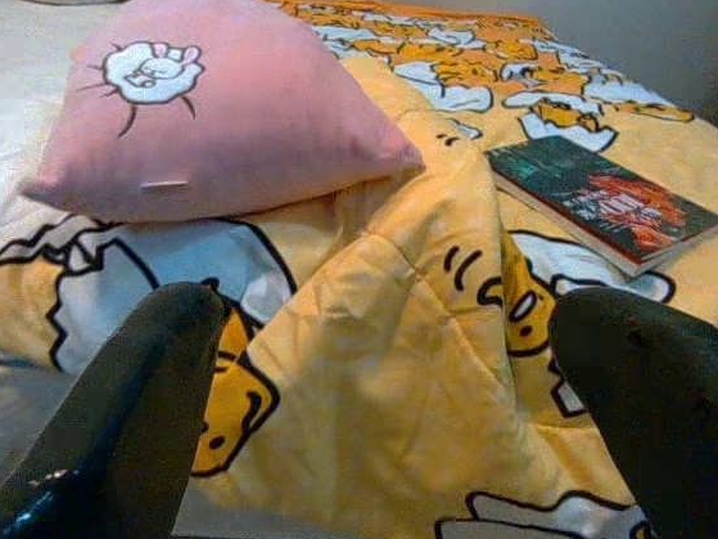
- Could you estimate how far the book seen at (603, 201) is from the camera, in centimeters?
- It's roughly 49.7 cm from the lens.
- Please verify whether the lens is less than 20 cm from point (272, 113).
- No.
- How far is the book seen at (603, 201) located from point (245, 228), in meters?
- approx 0.334 m
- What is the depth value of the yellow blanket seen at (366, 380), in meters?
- 0.392 m, roughly.
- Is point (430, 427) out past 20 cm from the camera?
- Yes.
